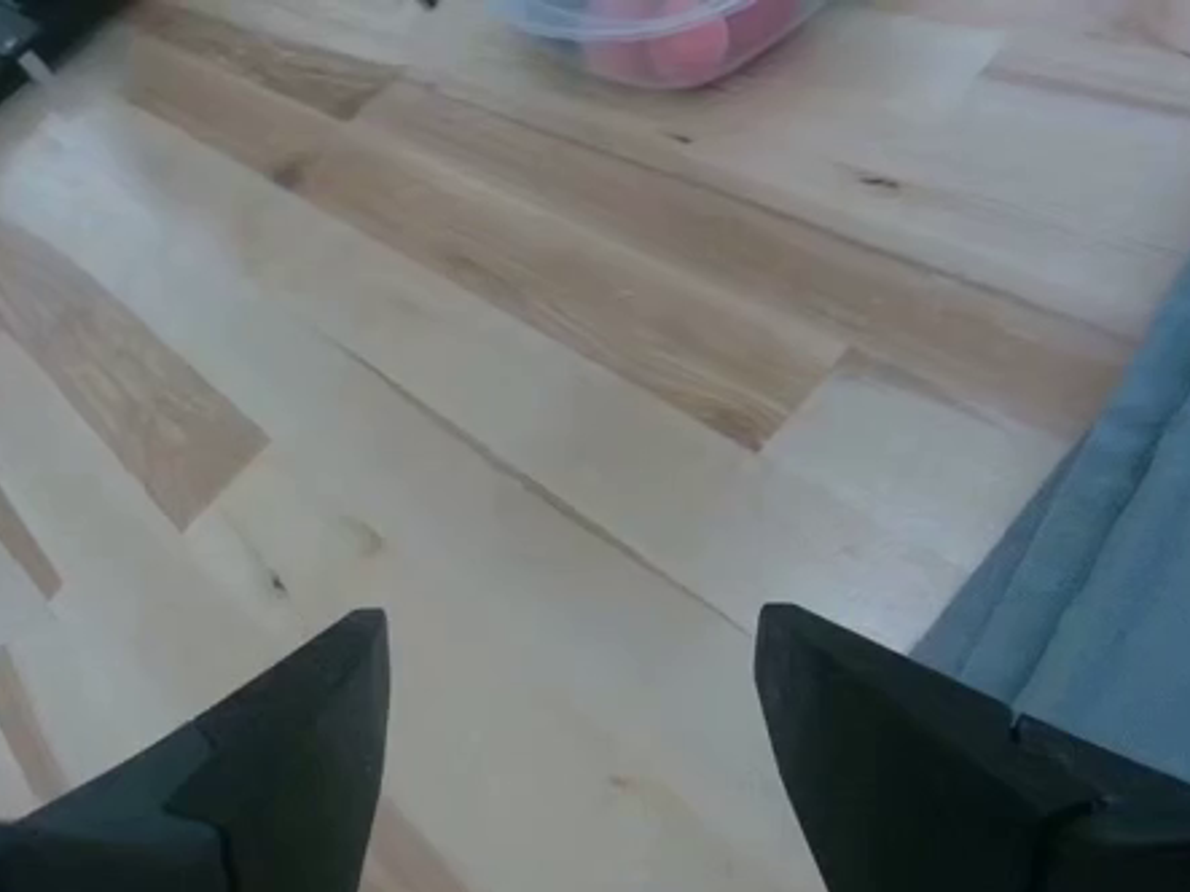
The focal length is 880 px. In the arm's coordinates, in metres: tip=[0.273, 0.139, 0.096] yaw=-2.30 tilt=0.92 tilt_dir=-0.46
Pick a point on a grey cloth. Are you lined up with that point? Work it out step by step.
Grey cloth: pixel (1148, 613)
Spot straight below the gripper: (701, 804)
Error right in the image ≈ 0.099 m
Error up in the image ≈ 0.031 m
Image right, in the arm's axes = (cos(yaw), sin(yaw)) = (cos(-2.30), sin(-2.30)) = (-0.666, -0.746)
Image up, in the arm's axes = (-sin(yaw), cos(yaw)) = (0.746, -0.666)
Move = error right × image right + error up × image up = 0.099 × (-0.666, -0.746) + 0.031 × (0.746, -0.666) = (-0.043, -0.095) m
Goal = tip + move = (0.273, 0.139) + (-0.043, -0.095) = (0.230, 0.044) m
Length of the move = √((-0.043)² + (-0.095)²) = 0.104 m
Lined up (within 0.02 m)? 0.104 ≥ 0.02, so no
